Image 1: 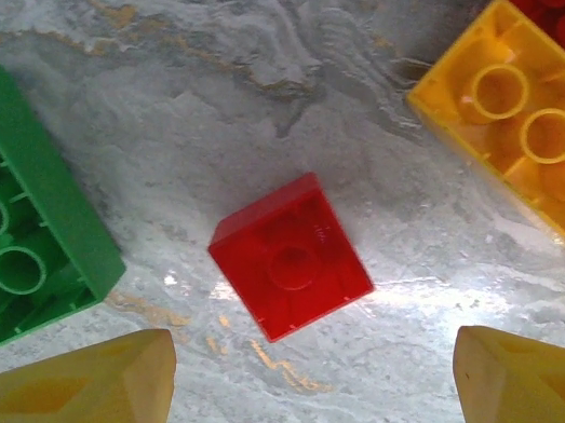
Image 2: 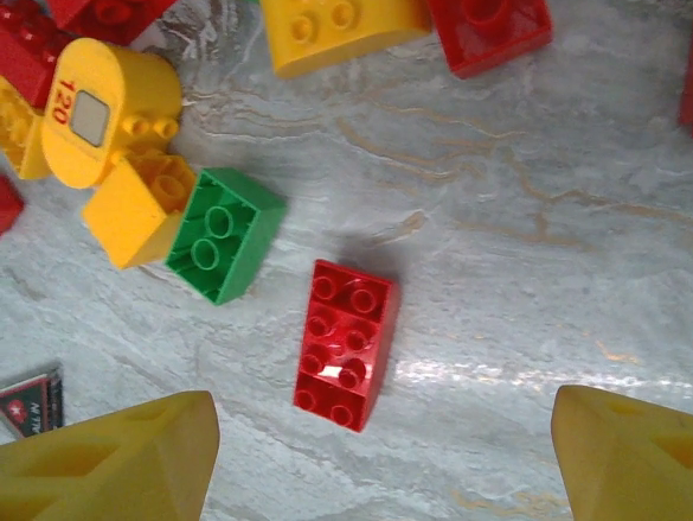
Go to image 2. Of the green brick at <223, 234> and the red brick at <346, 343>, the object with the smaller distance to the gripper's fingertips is the red brick.
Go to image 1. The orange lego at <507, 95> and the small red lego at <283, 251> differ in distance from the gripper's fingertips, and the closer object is the small red lego.
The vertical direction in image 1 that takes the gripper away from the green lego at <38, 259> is down.
